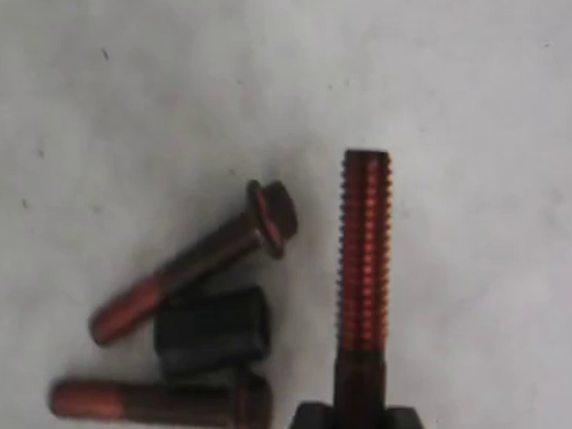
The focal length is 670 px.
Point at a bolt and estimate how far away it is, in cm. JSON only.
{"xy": [238, 407], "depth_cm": 22.5}
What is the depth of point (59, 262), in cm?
24.4
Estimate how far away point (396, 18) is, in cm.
23.2
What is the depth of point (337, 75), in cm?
23.3
